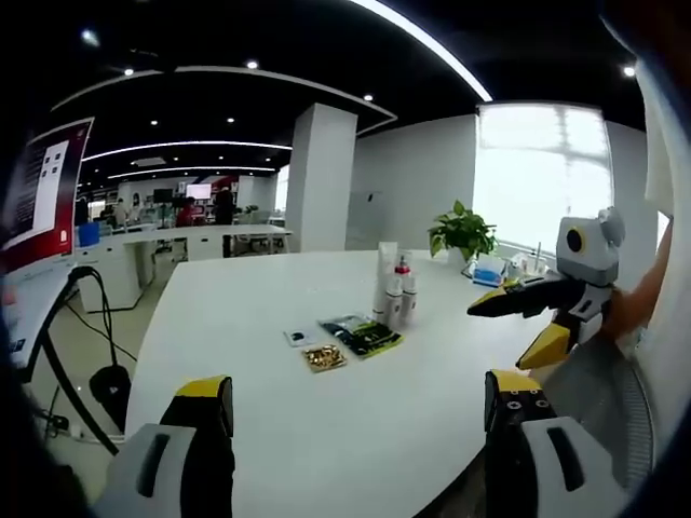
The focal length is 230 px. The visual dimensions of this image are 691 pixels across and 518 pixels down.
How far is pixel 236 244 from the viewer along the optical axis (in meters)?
4.007

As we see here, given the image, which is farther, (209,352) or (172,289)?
(172,289)

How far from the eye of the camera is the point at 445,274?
1.026 metres

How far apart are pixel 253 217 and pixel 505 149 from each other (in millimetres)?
3927

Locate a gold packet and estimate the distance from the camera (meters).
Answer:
[324, 357], 0.360 meters

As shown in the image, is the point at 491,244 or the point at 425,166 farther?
the point at 425,166

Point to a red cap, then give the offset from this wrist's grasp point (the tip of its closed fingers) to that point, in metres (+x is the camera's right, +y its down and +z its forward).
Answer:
(403,270), offset (0.105, -0.058, 0.365)

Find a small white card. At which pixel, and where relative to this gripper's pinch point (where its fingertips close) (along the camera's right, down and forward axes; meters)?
[297, 337], offset (-0.109, 0.071, 0.290)

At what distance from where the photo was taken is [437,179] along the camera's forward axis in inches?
103.95

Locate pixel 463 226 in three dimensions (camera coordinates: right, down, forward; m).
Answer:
(0.549, -0.243, 1.058)

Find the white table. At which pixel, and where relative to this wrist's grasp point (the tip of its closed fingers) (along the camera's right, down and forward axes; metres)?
[270, 432], offset (-0.094, 0.128, 0.074)

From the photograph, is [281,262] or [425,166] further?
[425,166]

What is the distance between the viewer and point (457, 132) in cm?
230.8

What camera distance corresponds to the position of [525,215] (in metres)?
1.880

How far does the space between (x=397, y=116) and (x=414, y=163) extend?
34.82 inches

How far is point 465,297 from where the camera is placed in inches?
28.65

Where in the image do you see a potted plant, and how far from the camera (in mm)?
(462, 232), 1071 mm

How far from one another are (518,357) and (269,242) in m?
3.893

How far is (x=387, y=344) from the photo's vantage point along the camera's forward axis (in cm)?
41.3

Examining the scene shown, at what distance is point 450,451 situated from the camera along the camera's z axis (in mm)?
184

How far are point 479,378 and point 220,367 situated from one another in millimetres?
420

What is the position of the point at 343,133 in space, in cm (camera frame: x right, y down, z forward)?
(-16.7, -192.4, 270.8)
